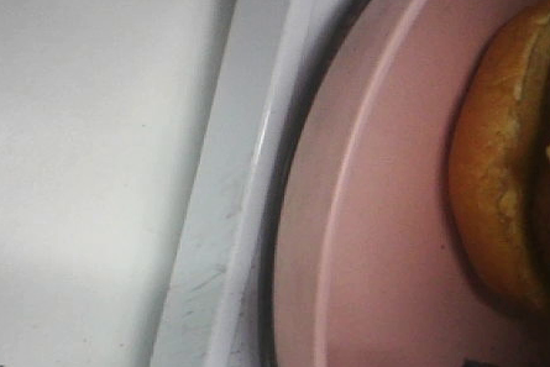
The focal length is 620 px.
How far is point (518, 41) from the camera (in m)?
0.182
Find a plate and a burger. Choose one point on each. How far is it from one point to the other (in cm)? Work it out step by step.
Plate: at (381, 309), depth ≈ 19.7 cm
Burger: at (537, 156), depth ≈ 17.9 cm
Gap across the image ≈ 6.1 cm
Depth gap = 19.7 − 17.9 = 1.8 cm
Distance = √(gap across the image² + depth gap²) = √(6.1² + 1.8²) = 6.4 cm
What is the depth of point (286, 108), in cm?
17.3
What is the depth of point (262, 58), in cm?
17.6
